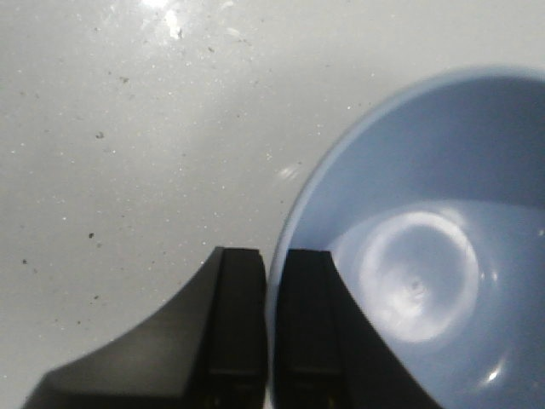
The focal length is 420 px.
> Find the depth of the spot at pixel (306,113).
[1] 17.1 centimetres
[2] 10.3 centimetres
1
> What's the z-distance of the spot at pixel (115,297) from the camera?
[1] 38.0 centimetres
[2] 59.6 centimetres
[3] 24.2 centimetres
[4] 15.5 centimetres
4
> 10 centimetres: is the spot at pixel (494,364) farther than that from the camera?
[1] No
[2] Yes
2
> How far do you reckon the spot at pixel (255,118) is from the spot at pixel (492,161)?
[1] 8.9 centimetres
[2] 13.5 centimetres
1
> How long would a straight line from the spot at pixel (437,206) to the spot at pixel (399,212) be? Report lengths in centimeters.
1.5 centimetres
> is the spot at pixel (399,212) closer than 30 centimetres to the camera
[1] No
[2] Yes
2
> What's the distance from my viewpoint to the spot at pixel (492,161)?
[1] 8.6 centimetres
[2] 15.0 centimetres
2
